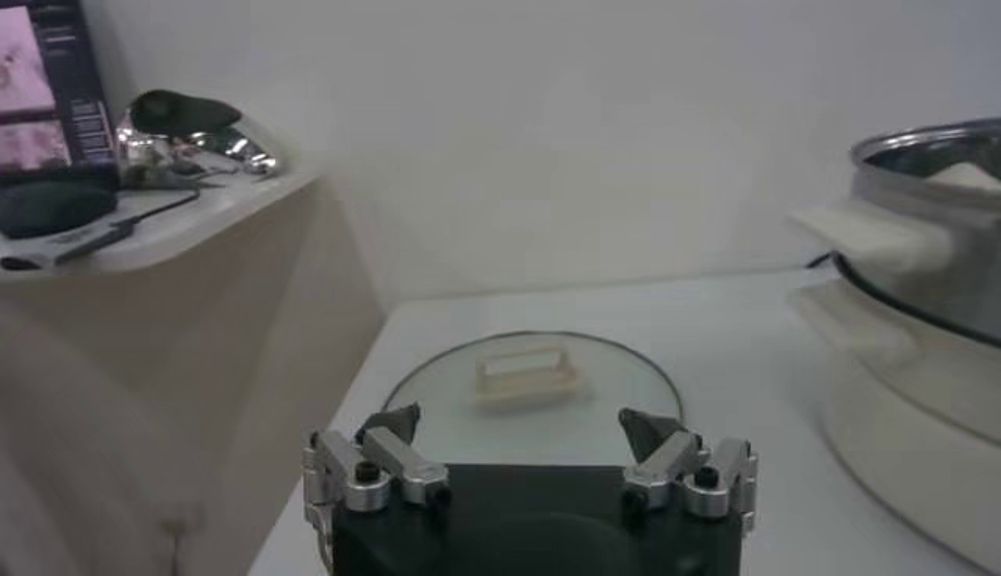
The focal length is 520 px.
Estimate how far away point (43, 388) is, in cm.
85.2
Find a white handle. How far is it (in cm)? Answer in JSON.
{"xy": [887, 240], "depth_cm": 26.7}
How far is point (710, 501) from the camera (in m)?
0.145
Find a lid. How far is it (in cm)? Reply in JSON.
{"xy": [520, 395], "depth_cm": 45.9}
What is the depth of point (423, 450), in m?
0.448
